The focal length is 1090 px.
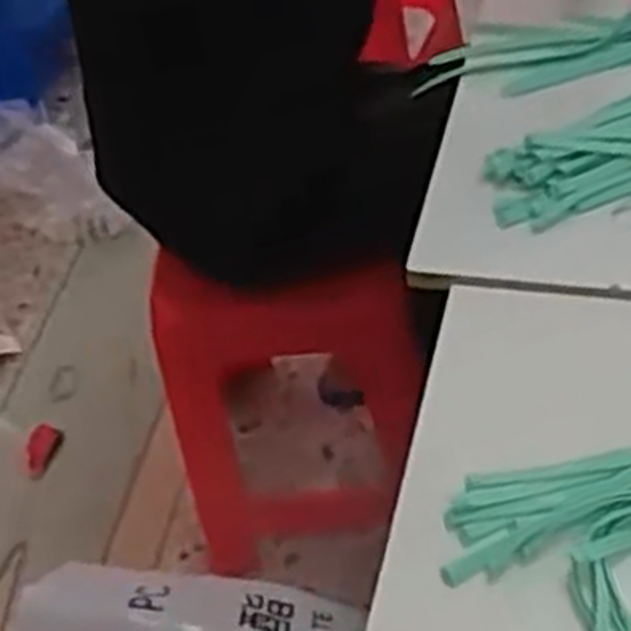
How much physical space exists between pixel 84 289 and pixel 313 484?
0.659 meters

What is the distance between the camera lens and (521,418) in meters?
0.634

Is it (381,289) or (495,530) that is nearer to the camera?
(495,530)

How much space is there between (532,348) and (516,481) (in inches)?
3.95

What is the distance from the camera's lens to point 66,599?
1.030 metres

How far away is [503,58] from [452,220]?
0.180 m

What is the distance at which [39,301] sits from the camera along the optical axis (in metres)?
1.927

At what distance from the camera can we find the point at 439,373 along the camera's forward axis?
66.6 cm

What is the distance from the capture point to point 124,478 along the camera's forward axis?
1.649 meters

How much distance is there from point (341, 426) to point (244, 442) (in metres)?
0.125

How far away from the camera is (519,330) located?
68.3 centimetres

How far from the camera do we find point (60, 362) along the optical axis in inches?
69.85

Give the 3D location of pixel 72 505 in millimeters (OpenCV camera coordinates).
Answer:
(-349, 278, 1623)

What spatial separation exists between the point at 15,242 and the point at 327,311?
87.4 centimetres

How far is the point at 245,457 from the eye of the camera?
4.594 ft

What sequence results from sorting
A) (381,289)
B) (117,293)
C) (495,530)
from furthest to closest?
(117,293) → (381,289) → (495,530)

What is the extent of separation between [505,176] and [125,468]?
1.042m

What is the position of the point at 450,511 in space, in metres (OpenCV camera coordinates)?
(0.076, 0.111, 0.601)

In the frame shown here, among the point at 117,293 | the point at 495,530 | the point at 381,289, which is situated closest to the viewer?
the point at 495,530

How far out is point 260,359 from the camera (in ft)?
4.300

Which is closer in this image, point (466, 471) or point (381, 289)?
point (466, 471)

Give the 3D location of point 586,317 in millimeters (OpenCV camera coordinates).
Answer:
(174, 1, 684)
